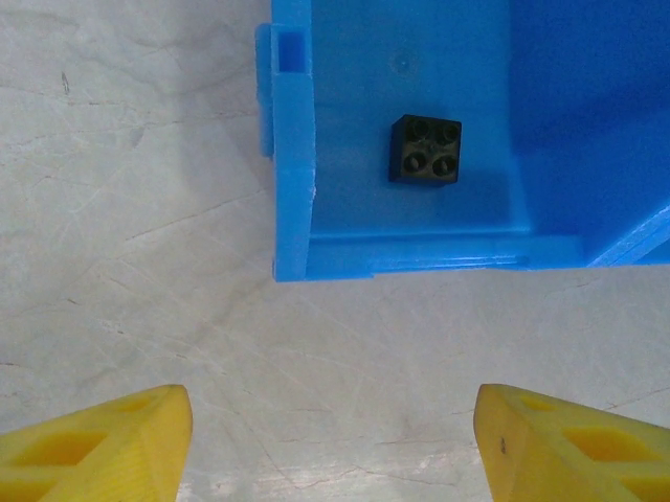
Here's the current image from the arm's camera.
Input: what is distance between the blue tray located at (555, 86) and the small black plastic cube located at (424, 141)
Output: about 6.9 cm
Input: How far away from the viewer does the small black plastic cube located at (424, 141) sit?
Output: about 20.8 cm
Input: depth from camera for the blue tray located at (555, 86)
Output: about 20.1 cm
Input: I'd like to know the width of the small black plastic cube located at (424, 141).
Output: about 3.5 cm
